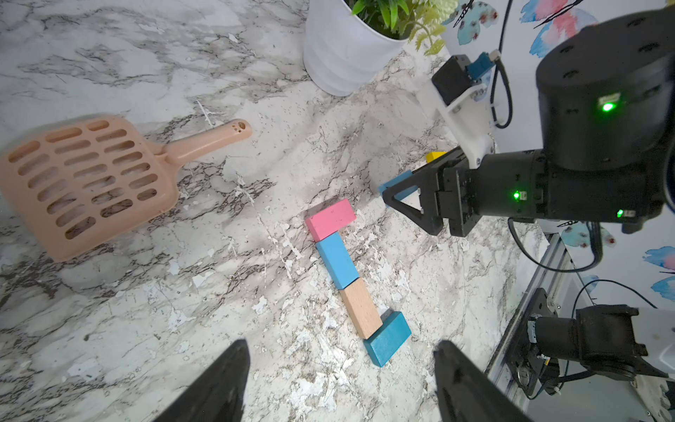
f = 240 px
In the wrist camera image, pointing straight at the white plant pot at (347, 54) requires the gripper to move up.
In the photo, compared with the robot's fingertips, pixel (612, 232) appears higher.
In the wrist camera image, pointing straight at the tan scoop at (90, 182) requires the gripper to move up.
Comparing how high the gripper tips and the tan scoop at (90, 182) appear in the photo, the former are lower.
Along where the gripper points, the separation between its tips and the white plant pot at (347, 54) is 27 cm.
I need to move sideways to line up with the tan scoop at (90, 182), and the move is 19 cm to the left.
